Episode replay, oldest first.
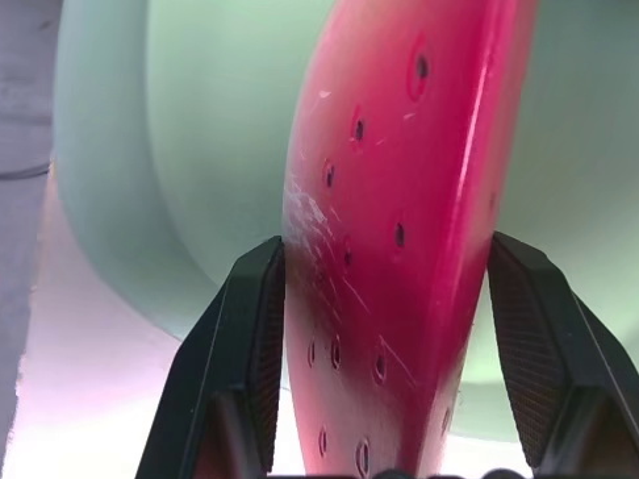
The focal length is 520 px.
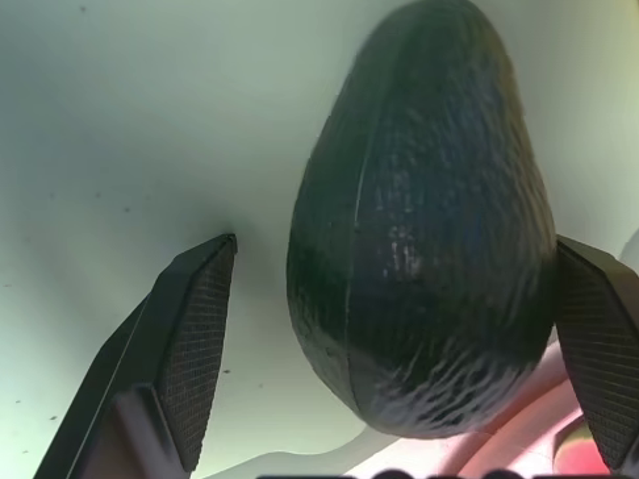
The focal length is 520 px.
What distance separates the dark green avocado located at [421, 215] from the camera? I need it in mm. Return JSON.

{"value_mm": 94}

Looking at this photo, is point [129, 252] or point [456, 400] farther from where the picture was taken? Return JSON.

{"value": "point [129, 252]"}

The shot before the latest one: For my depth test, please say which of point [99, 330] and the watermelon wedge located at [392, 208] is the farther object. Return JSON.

{"value": "point [99, 330]"}

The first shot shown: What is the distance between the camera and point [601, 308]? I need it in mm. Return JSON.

{"value_mm": 145}

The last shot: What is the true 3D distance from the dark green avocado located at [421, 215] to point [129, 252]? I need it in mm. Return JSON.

{"value_mm": 73}

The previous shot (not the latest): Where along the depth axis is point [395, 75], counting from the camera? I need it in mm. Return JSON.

{"value_mm": 95}

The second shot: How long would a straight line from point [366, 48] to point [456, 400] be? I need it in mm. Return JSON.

{"value_mm": 81}

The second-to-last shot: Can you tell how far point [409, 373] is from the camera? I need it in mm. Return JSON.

{"value_mm": 95}

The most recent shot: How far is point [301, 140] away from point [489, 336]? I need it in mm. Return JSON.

{"value_mm": 64}

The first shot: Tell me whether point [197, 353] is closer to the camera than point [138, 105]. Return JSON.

{"value": true}

